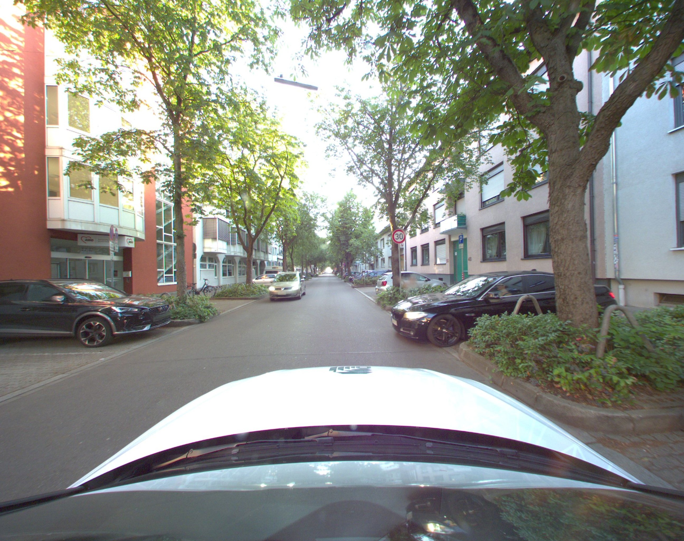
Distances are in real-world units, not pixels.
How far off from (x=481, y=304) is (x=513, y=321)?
155cm

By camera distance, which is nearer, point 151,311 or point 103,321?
point 103,321

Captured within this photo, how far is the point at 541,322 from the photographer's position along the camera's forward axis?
11.1 feet

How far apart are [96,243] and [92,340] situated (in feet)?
28.3

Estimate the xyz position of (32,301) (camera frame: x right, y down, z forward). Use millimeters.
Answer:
(-7186, 734, 5860)

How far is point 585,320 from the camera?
3187 mm

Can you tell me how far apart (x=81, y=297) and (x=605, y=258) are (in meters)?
14.8

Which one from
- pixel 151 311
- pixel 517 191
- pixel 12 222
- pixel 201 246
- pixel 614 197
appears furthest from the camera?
pixel 201 246

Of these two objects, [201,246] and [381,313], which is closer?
[381,313]

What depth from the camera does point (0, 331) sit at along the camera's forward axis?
223 inches

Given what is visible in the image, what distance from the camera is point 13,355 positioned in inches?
204

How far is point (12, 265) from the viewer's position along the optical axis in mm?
9008

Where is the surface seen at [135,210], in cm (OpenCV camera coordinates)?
(-1067, -289, 1295)

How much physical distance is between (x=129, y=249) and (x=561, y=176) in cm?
1875

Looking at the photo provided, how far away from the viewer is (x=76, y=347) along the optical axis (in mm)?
5806

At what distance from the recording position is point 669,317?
3920 mm

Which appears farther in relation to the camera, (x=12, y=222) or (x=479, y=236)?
(x=479, y=236)

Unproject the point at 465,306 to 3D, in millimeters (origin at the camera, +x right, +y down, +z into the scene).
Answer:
(2415, 760, 5224)

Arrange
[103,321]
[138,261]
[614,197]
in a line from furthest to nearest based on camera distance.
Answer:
1. [138,261]
2. [614,197]
3. [103,321]

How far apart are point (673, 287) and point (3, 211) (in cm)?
2063

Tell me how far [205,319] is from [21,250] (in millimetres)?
7451

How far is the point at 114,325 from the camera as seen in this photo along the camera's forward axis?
5.85 m

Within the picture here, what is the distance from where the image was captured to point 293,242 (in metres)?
35.1
